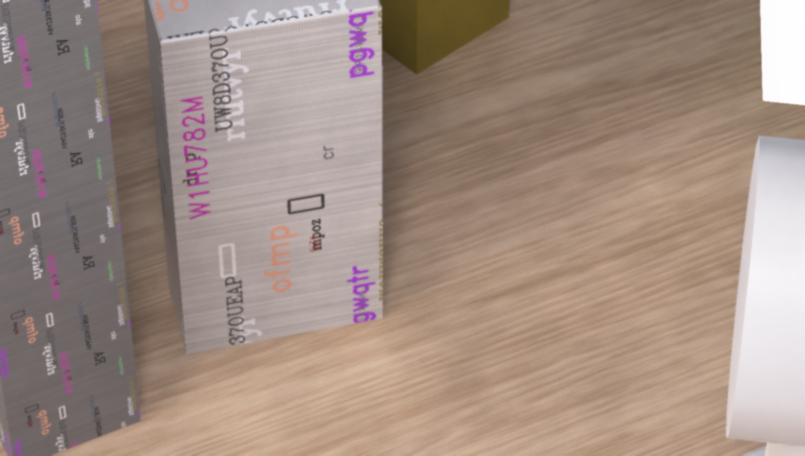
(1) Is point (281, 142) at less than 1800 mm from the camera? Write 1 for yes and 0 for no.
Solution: 1
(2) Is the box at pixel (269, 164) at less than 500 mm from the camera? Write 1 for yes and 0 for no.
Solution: 0
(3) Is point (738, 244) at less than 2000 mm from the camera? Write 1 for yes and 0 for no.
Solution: 1
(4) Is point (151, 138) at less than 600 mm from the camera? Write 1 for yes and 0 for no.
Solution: 0
